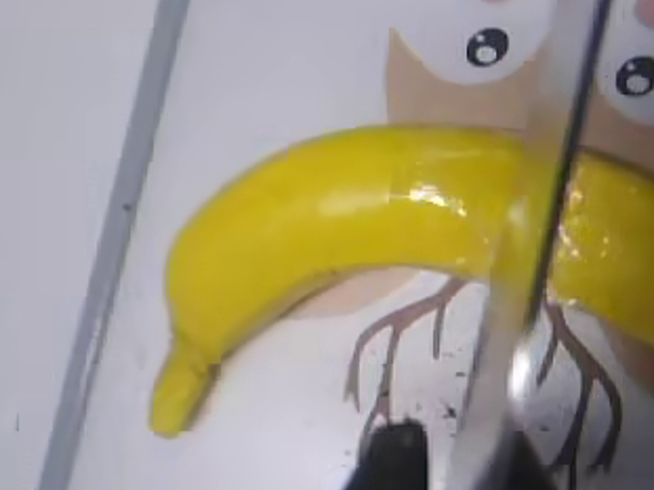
Q: Need the farther of point <352, 434> and point <476, 192> from the camera.
1) point <352, 434> 2) point <476, 192>
A: 1)
Q: Tell me how far it is between point <198, 427> and point <221, 358>.
1) 0.035 m 2) 0.022 m
A: 2)
Q: From the camera, how far is point <221, 358>?
1) 0.423 m 2) 0.097 m 3) 0.159 m 4) 0.259 m
A: 4)
